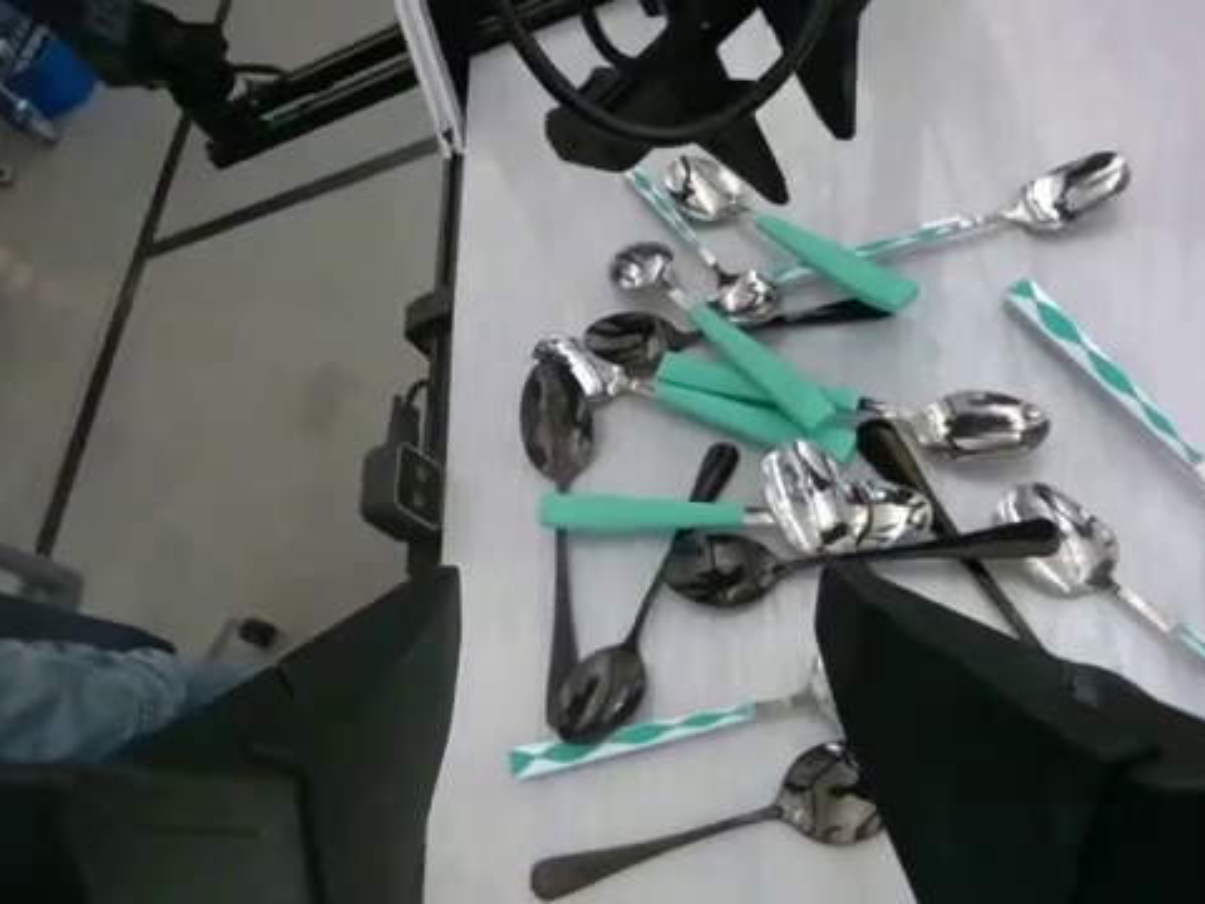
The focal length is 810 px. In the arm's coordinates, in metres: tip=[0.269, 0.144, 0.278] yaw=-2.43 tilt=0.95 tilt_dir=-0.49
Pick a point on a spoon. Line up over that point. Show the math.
Spoon: at (1070, 573)
Where the gripper would land: (890, 799)
Error right in the image ≈ 0.086 m
Error up in the image ≈ 0.082 m
Image right, in the arm's axes = (cos(yaw), sin(yaw)) = (cos(-2.43), sin(-2.43)) = (-0.757, -0.653)
Image up, in the arm's axes = (-sin(yaw), cos(yaw)) = (0.653, -0.757)
Move = error right · image right + error up · image up = 0.086 · (-0.757, -0.653) + 0.082 · (0.653, -0.757) = (-0.012, -0.118) m
New position = tip + move = (0.269, 0.144) + (-0.012, -0.118) = (0.257, 0.026) m
Distance to move = √((-0.012)² + (-0.118)²) = 0.119 m
Lined up to begin with (within 0.02 m)? 0.119 ≥ 0.02, so no
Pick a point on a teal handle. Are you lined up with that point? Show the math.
Teal handle: at (874, 285)
Where the gripper would land: (890, 799)
Error right in the image ≈ 0.038 m
Error up in the image ≈ 0.240 m
Image right, in the arm's axes = (cos(yaw), sin(yaw)) = (cos(-2.43), sin(-2.43)) = (-0.757, -0.653)
Image up, in the arm's axes = (-sin(yaw), cos(yaw)) = (0.653, -0.757)
Move = error right · image right + error up · image up = 0.038 · (-0.757, -0.653) + 0.240 · (0.653, -0.757) = (0.128, -0.206) m
New position = tip + move = (0.269, 0.144) + (0.128, -0.206) = (0.397, -0.062) m
Distance to move = √(0.128² + (-0.206)²) = 0.243 m
Lined up (within 0.02 m)? 0.243 ≥ 0.02, so no
